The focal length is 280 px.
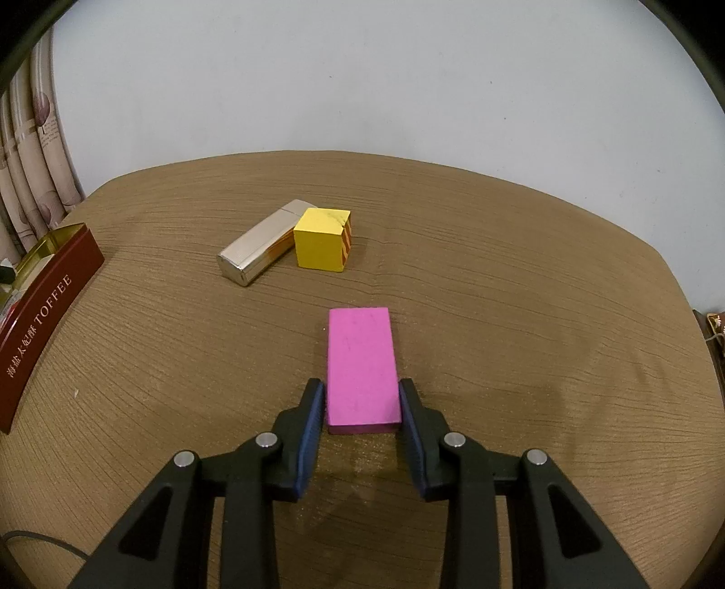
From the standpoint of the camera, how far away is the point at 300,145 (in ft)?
1.05

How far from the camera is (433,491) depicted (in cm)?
6.4

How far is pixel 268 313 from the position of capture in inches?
5.89

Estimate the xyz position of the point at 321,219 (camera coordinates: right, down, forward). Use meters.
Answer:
(-0.023, -0.056, 0.159)

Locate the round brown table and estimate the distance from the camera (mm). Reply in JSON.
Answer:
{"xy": [520, 281], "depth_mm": 164}

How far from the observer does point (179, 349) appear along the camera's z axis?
13.3 centimetres

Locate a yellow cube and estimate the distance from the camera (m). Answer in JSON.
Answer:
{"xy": [322, 245], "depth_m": 0.157}

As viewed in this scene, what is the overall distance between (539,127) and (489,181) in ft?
0.33

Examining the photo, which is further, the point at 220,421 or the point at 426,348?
the point at 426,348

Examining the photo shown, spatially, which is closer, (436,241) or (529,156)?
(436,241)

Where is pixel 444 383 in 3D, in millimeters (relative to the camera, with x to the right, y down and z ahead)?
(39, 33, 122)

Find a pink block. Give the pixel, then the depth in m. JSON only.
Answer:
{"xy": [360, 363], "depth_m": 0.120}

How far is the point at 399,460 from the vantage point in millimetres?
103

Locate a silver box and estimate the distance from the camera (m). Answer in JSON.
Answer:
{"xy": [258, 247], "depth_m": 0.163}

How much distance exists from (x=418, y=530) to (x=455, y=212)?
0.23 m

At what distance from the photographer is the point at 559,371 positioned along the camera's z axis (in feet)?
0.40

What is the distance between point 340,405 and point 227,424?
0.05m

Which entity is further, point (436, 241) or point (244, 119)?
point (244, 119)

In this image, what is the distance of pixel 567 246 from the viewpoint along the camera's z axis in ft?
0.64

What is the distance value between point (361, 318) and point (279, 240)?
0.08 metres

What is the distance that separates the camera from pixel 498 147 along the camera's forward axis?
25.0 cm
